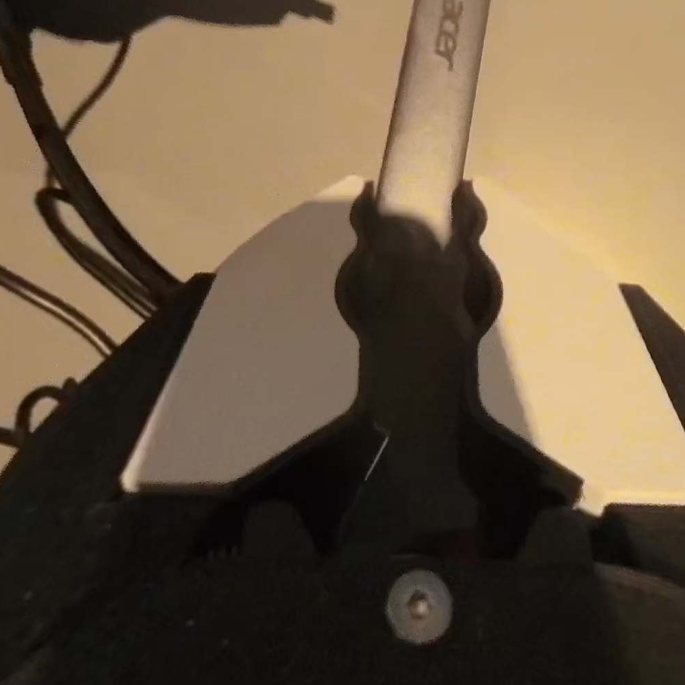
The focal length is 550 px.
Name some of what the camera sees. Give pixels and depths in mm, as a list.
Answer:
- grey hub (452, 15): 133 mm

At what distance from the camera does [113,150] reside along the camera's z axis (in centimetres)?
16.8

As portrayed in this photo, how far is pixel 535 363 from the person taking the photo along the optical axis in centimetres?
7.6

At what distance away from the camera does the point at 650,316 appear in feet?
0.264

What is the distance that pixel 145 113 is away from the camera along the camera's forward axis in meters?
0.166

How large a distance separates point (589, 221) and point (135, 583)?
0.131m

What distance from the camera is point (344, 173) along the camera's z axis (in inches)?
6.10

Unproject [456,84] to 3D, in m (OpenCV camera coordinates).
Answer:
(0.030, -0.069, 0.135)

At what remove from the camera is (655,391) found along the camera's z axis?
0.233 ft

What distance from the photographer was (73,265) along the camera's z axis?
17.2 centimetres

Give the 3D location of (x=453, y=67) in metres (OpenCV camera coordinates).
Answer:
(0.030, -0.074, 0.134)

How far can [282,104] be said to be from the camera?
0.157 metres
